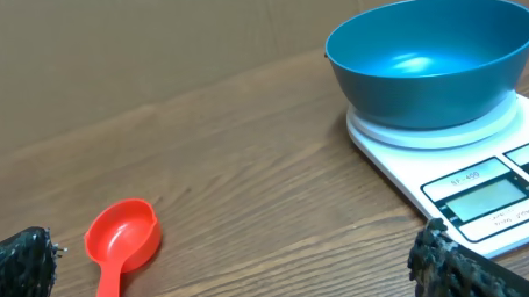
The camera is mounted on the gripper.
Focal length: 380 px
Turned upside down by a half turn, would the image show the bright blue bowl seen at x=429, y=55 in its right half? no
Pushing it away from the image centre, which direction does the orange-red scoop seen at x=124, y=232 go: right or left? left
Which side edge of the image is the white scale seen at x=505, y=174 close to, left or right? right
